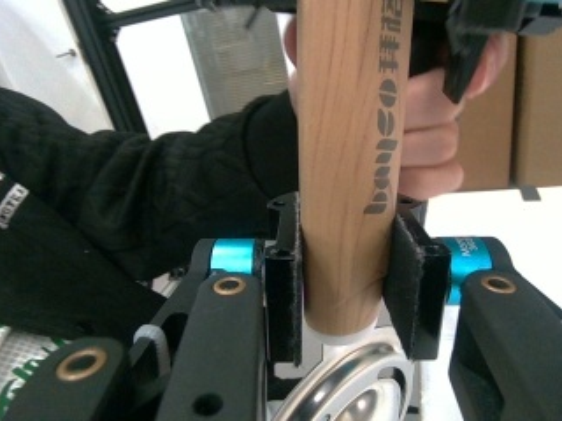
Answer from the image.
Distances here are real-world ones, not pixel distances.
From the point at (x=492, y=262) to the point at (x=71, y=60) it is 2.498 metres.
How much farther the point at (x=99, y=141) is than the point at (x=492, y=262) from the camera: 0.297 metres.
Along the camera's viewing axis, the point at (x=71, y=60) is 2.119 metres out.
